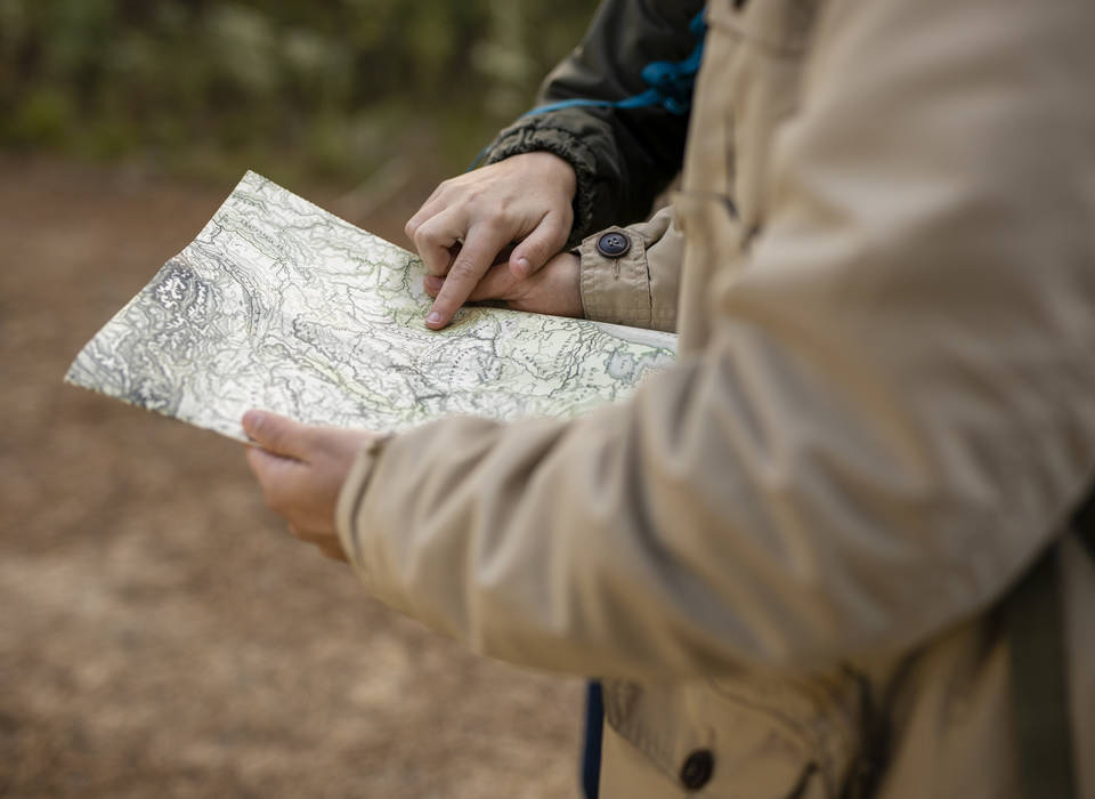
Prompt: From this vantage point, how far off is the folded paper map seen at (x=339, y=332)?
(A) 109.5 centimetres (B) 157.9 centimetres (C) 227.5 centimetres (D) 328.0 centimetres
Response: A

